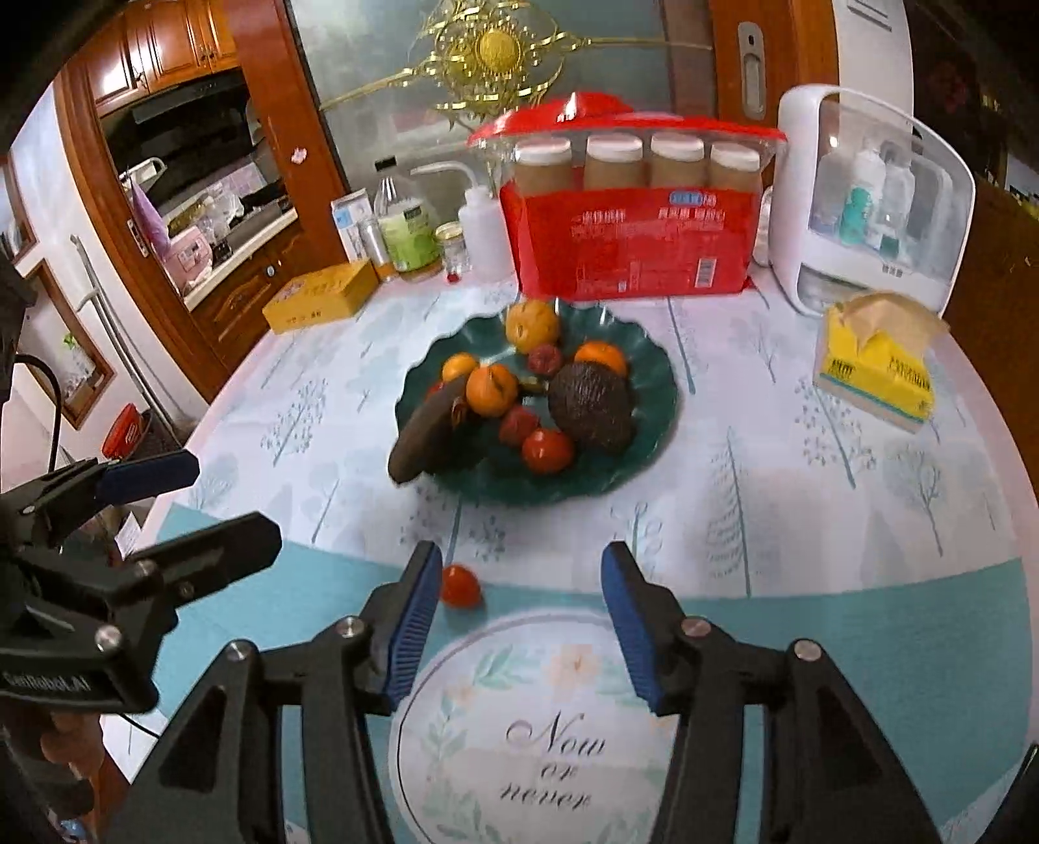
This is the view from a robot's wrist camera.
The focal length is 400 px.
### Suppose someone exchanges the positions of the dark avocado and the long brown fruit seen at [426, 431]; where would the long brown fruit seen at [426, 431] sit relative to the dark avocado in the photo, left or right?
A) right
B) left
A)

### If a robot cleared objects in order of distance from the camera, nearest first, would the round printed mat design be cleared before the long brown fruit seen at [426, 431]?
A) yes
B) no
A)

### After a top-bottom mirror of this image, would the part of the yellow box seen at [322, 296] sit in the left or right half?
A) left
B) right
A)

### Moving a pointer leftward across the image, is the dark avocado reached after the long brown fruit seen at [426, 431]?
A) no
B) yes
A)

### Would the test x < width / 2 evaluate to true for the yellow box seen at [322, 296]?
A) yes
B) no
A)

